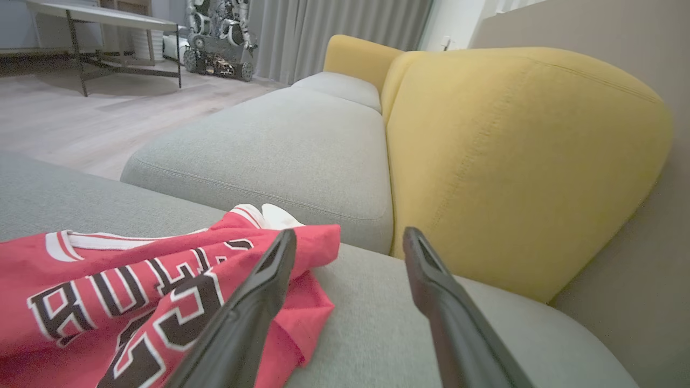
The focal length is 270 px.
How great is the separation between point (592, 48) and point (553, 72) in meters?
0.45

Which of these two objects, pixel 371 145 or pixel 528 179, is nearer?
pixel 528 179

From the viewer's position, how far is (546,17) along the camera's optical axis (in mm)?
790

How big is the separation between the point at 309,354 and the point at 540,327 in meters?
0.31

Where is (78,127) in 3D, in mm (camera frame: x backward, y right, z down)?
(-1210, -1270, -421)

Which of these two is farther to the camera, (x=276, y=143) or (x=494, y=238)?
(x=276, y=143)

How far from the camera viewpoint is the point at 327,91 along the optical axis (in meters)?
1.45

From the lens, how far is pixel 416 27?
118.34 inches

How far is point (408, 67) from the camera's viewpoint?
130.8 centimetres

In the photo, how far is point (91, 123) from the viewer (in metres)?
1.27

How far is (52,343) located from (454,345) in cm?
24.5

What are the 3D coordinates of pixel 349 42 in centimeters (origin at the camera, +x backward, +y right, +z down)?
(-243.7, 4.0, -160.4)

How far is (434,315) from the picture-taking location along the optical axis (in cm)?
7.7

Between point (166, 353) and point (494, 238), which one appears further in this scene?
point (494, 238)

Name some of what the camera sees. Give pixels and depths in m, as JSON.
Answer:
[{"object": "yellow backrest", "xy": [511, 161], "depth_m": 0.360}]

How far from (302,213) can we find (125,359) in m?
0.36

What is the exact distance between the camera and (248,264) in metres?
0.20

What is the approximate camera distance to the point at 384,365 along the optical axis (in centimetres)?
22.5
